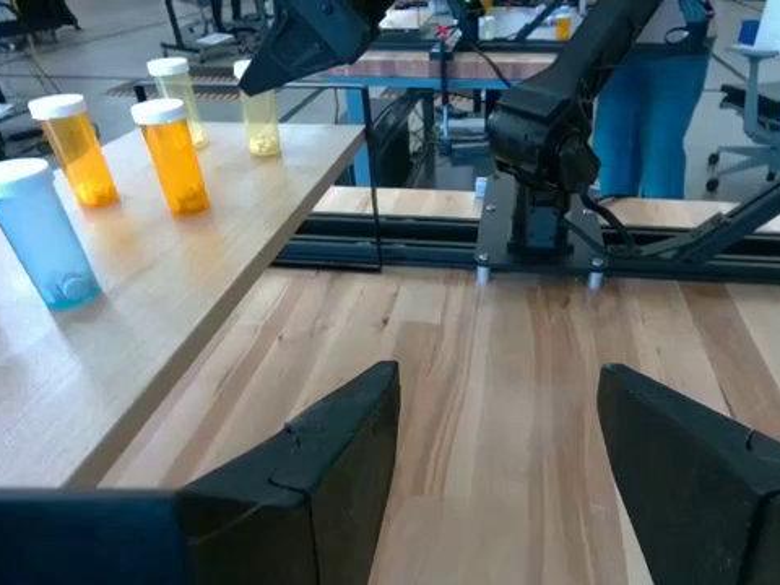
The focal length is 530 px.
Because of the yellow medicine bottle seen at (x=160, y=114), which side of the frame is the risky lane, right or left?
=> Left.
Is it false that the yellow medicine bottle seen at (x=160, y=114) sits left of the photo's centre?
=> No.
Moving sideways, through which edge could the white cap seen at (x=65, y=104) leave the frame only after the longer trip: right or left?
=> Right.
